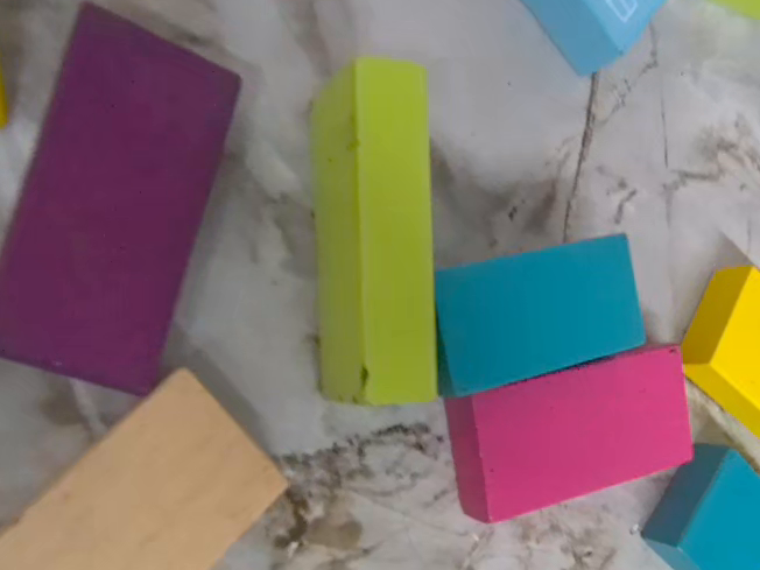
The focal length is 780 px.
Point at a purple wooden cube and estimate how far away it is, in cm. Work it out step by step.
Location: (79, 304)
Endpoints: (61, 374), (162, 39)
Apparent size = √((162 − 61)² + (374 − 39)²) = 350 px
Real size ≈ 5.8 cm
Depth = focal length × real size ÷ apparent size = 780 × 5.8 ÷ 350 = 12.9 cm
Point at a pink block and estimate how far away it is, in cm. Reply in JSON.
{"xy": [561, 436], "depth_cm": 18.1}
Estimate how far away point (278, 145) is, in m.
0.165
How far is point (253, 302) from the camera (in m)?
0.163
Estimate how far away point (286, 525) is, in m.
0.166
